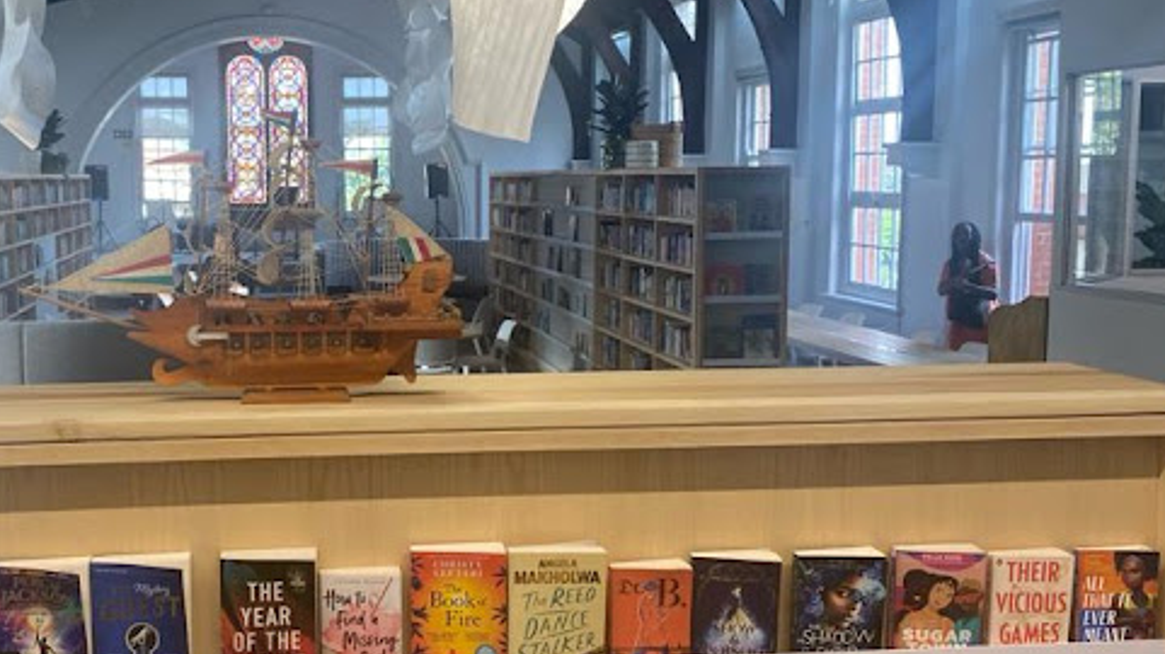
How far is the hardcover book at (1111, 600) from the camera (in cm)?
220.3
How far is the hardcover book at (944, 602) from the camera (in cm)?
216.2
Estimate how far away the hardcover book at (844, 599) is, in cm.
215.4
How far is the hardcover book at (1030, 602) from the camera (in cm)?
217.8
